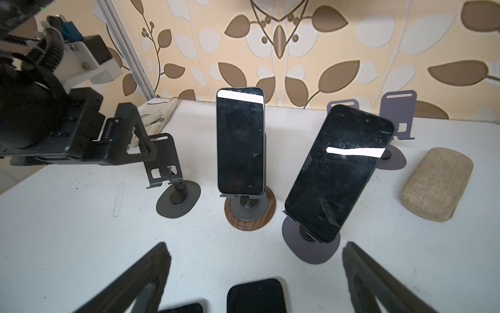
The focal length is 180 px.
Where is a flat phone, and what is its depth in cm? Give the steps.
Pixel: (255, 296)
Endpoints: (227, 295), (283, 295)
Apparent span = 283 - 227 = 56 px
Real span ≈ 7.3 cm
Depth = focal length · real span / apparent span = 180 · 7.3 / 56 = 23.5 cm
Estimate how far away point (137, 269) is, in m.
0.076
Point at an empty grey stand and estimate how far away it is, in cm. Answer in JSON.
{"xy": [168, 163], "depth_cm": 30.6}
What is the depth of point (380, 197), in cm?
30.6
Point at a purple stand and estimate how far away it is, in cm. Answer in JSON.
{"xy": [306, 251], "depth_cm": 25.7}
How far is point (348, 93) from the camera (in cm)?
50.6
